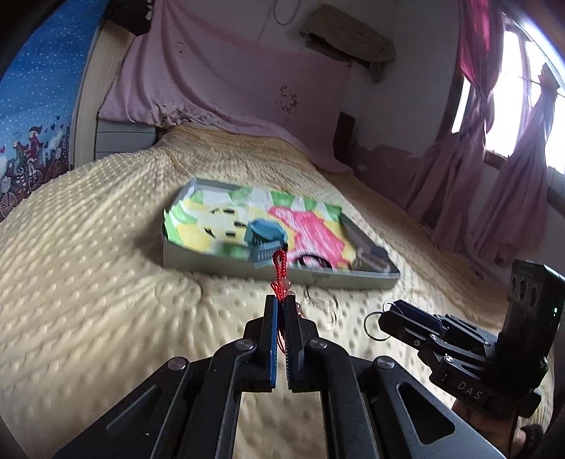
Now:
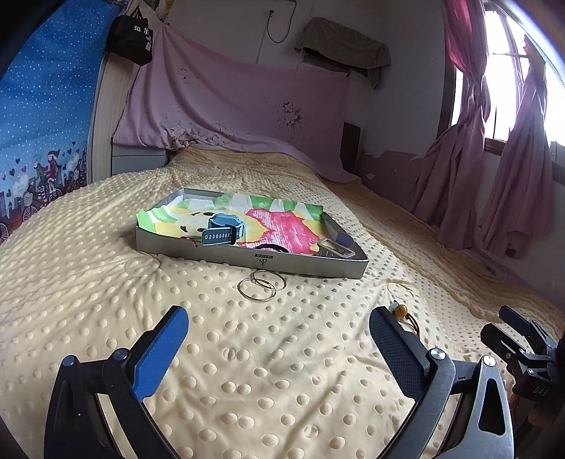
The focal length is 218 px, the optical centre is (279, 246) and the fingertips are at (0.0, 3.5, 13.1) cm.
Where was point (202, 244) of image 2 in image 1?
[254, 266]
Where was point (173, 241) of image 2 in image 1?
[216, 260]
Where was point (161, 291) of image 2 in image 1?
[228, 335]
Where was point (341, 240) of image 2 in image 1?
[376, 252]
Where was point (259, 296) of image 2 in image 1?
[323, 321]
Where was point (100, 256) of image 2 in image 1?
[115, 280]
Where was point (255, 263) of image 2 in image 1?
[307, 280]
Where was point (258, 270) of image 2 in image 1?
[309, 288]
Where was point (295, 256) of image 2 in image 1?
[347, 274]
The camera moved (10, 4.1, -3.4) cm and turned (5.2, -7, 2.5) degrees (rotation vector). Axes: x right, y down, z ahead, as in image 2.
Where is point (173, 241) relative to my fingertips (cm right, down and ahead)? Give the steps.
In image 1: (216, 260)
Lens distortion: too large to triangulate
Depth by eye ≈ 25.4 cm
Right of the camera ≈ -13.5 cm
Down from the camera ≈ -0.6 cm
Offset = (right, down, depth) - fingertips = (-13.5, -0.6, 25.4) - (0.0, 3.5, 13.1) = (-13.5, -4.1, 12.3) cm
Would the fingertips close on that exact spot? no
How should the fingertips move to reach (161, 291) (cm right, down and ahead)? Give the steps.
In image 1: (228, 335)
Lens distortion: too large to triangulate
Depth by eye ≈ 19.5 cm
Right of the camera ≈ -12.0 cm
Down from the camera ≈ 4.6 cm
Offset = (right, down, depth) - fingertips = (-12.0, 4.6, 19.5) - (0.0, 3.5, 13.1) = (-12.0, 1.1, 6.4) cm
Would the fingertips close on that exact spot? no
